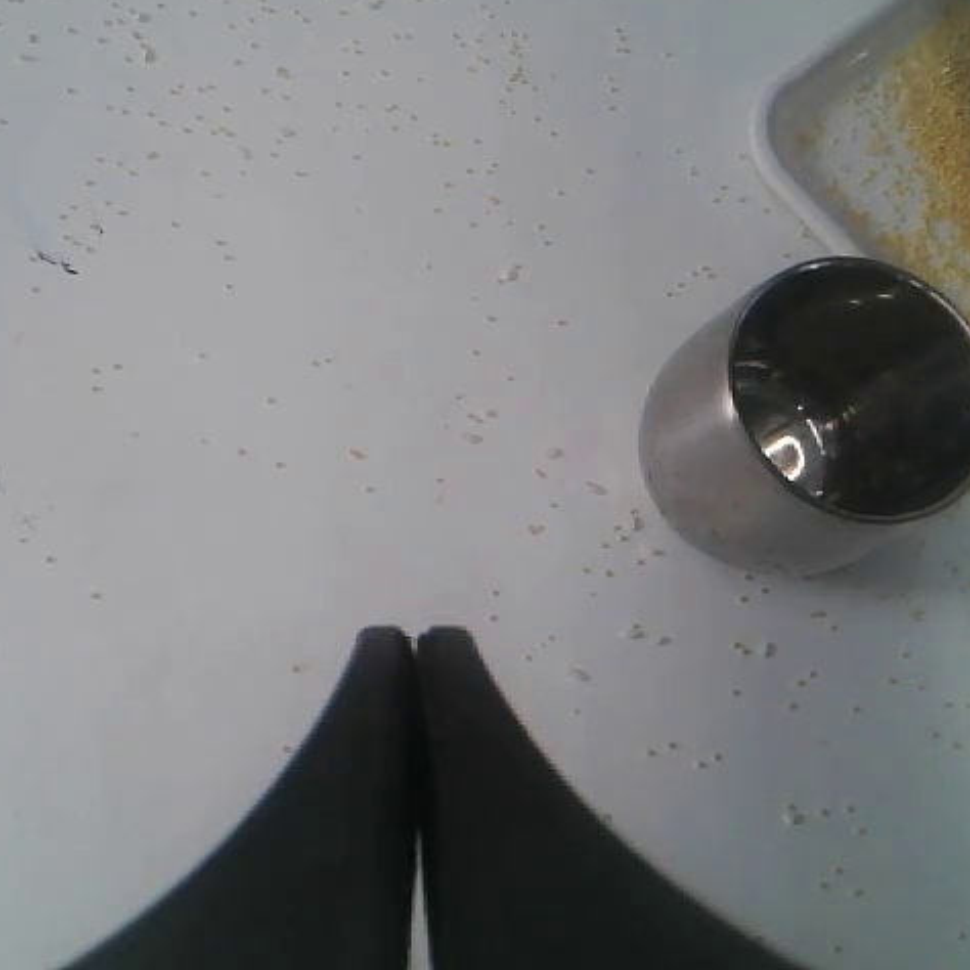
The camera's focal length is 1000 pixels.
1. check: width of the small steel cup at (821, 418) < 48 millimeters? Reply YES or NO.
NO
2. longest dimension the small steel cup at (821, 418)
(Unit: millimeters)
About 93 millimeters
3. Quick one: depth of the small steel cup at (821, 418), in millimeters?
About 307 millimeters
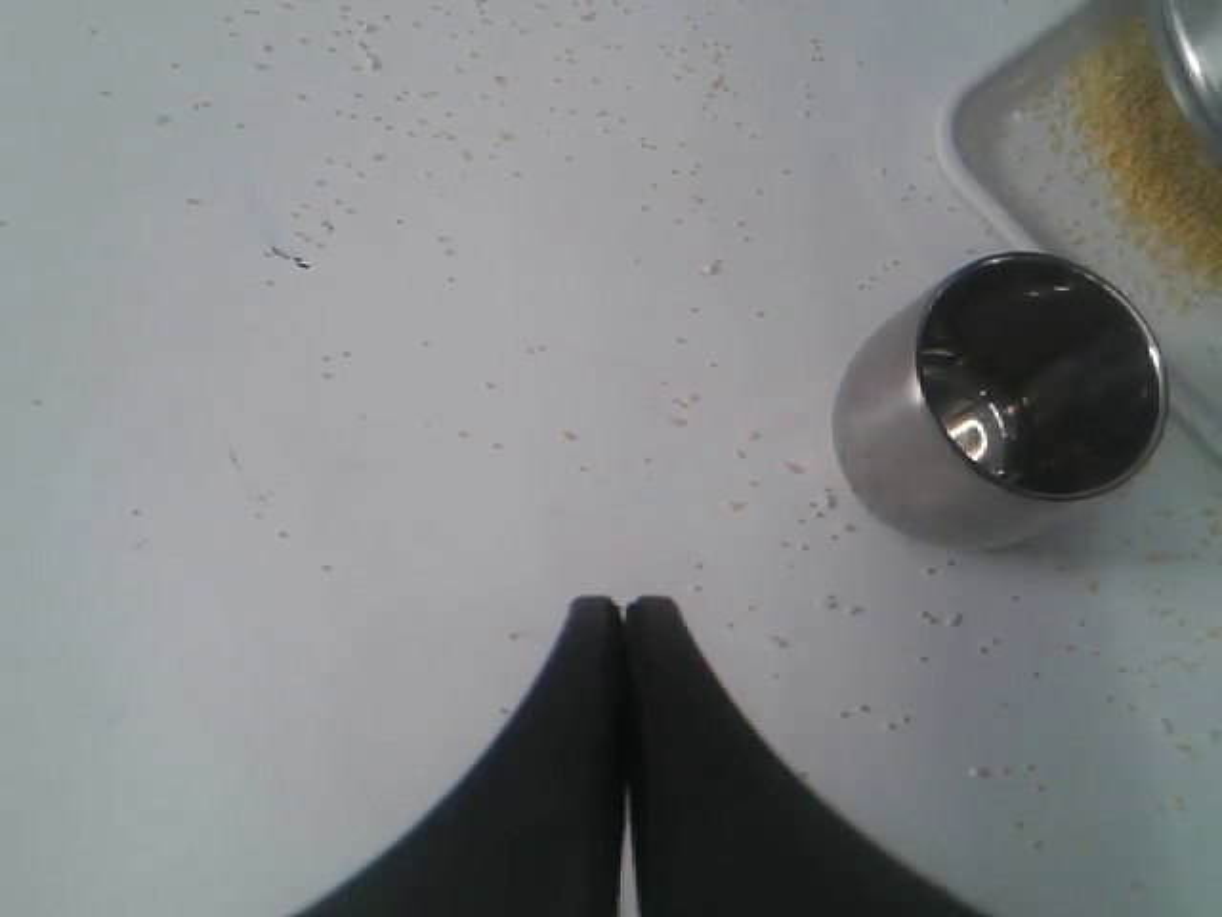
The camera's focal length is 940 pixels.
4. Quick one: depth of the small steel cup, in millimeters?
About 307 millimeters
